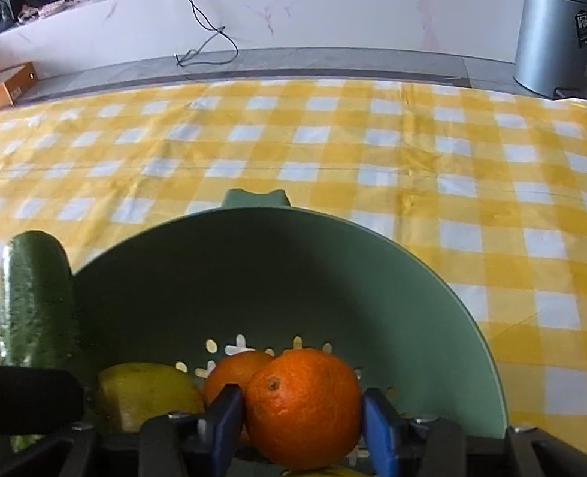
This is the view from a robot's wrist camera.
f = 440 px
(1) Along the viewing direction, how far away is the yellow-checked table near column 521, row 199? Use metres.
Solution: 0.313
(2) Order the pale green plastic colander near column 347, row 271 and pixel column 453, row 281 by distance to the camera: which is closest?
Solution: pale green plastic colander near column 347, row 271
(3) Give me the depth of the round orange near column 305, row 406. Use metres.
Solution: 0.122
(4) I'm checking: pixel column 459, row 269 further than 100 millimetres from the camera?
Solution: yep
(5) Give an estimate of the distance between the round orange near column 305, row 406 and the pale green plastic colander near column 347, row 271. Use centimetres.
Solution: 9.0
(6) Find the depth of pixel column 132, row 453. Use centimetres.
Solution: 8.1
